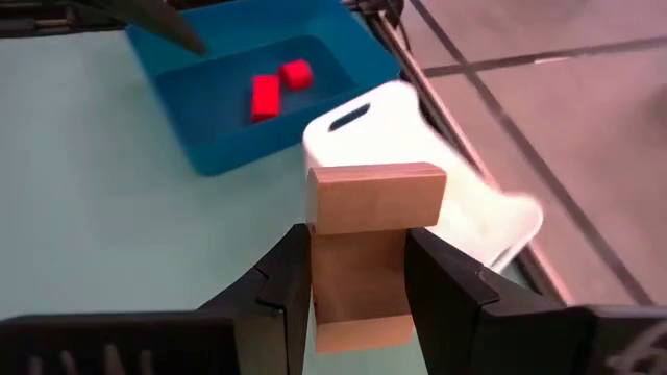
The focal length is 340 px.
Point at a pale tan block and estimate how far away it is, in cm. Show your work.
Location: (364, 225)
Edges: (375, 165), (378, 230)
Span in pixels = sqrt((378 - 375)^2 + (230 - 165)^2) = 65 px
Physical span: about 1.8 cm
Distance = focal length * physical span / span in pixels = 340 * 1.8 / 65 = 9.4 cm
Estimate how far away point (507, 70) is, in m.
1.882
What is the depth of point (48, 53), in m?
0.404
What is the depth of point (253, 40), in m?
0.454
